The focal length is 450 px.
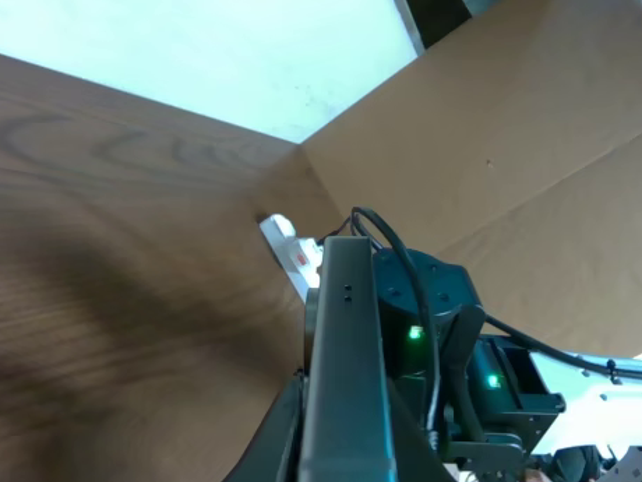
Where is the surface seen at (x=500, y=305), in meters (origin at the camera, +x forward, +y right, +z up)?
(0.986, 0.402, -0.143)

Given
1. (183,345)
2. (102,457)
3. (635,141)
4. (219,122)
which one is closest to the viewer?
(102,457)

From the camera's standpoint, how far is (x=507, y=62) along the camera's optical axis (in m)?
0.972

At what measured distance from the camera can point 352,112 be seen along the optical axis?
44.17 inches

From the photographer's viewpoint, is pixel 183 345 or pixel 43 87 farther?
pixel 43 87

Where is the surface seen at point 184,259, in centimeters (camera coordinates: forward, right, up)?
(52.8, -15.3, -2.1)

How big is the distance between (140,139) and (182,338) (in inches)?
10.72

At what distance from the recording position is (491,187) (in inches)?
39.06

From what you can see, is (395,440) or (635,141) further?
(635,141)

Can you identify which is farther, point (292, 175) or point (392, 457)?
point (292, 175)

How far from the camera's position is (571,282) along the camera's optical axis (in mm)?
936

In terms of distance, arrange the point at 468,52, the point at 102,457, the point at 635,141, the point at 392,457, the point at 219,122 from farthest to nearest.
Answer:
the point at 468,52 > the point at 635,141 > the point at 219,122 > the point at 102,457 > the point at 392,457

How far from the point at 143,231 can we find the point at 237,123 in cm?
45.5

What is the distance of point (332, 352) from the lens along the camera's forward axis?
0.086 meters

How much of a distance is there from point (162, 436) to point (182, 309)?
0.446ft

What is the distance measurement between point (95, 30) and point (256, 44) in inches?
9.66

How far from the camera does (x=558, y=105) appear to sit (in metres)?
0.933

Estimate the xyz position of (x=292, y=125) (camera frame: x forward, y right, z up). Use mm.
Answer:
(1050, -63, 266)

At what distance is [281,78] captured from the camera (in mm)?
821

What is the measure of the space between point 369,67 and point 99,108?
621 mm

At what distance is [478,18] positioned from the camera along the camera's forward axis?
995mm

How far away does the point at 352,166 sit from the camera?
1121mm

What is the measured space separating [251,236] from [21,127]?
0.331 meters
